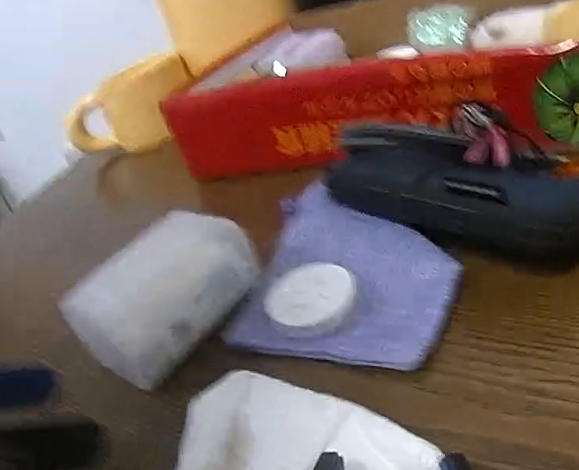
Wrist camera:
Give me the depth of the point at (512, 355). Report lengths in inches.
8.0 inches
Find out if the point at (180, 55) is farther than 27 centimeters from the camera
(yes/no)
Yes
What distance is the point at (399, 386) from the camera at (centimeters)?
20.9 centimeters
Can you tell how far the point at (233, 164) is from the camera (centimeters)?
42.9 centimeters
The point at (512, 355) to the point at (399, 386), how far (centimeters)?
4.4 centimeters
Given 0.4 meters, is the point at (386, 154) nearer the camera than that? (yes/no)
Yes
